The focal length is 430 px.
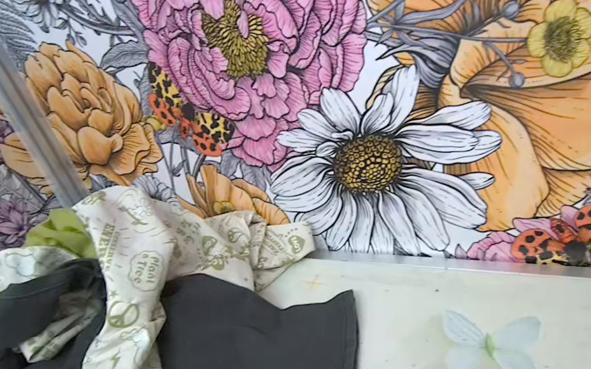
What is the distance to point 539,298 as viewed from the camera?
45.8cm

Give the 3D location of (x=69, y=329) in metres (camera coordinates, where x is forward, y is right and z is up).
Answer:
(0.494, -0.256, -0.157)

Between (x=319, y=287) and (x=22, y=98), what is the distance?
639 mm

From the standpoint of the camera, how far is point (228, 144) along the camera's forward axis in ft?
2.23

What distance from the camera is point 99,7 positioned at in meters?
0.67

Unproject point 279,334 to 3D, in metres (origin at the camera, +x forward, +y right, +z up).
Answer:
(0.508, -0.019, -0.174)

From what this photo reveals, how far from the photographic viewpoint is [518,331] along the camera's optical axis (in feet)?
1.41

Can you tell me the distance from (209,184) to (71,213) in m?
0.25

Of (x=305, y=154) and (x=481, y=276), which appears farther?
(x=305, y=154)

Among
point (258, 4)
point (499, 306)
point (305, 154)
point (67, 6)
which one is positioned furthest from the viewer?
point (67, 6)

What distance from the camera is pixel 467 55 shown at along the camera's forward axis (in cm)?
46.1

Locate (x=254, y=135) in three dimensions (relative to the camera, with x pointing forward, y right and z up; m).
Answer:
(0.649, -0.058, 0.063)

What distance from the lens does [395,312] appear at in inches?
19.88

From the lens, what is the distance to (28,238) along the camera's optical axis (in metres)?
0.53

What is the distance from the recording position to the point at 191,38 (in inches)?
24.43

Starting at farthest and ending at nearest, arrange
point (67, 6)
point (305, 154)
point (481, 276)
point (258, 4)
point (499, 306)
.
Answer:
point (67, 6) → point (305, 154) → point (258, 4) → point (481, 276) → point (499, 306)

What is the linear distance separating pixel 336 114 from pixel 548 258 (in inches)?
12.81

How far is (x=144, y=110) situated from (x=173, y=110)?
62mm

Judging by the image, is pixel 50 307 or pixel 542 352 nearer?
pixel 542 352

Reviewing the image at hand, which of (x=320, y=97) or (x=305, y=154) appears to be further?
(x=305, y=154)

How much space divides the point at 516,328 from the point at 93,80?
71.3 centimetres

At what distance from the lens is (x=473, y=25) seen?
1.464 ft

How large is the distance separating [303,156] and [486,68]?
0.27m
